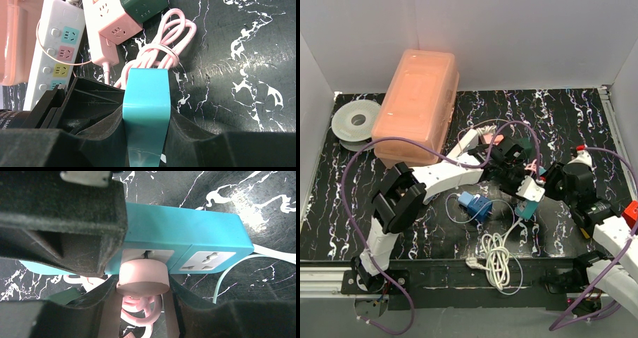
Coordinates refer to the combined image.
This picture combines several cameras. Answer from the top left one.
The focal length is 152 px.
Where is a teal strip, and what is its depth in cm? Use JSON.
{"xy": [146, 94], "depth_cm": 10.7}
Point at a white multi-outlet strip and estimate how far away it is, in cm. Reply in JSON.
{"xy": [55, 52], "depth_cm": 32.0}
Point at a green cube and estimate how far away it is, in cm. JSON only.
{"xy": [143, 9], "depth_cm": 23.1}
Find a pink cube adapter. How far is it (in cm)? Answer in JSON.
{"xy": [111, 24], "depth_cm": 24.0}
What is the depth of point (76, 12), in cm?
32.2
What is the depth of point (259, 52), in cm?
19.2
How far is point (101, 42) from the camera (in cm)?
24.8
